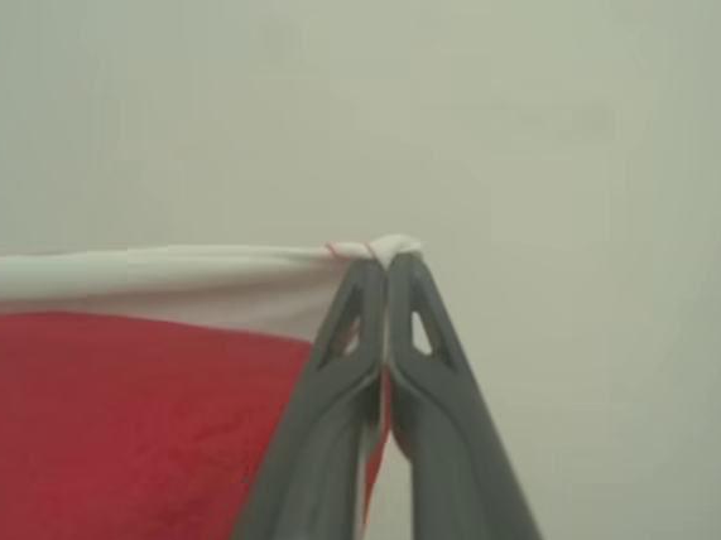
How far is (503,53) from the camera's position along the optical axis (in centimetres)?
45.8

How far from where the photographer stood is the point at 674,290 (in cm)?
43.8

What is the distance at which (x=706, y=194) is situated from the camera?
429mm

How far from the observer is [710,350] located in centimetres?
43.5

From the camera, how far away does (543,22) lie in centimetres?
44.8

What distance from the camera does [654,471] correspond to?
1.484 ft

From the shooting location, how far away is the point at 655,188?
44.0 cm
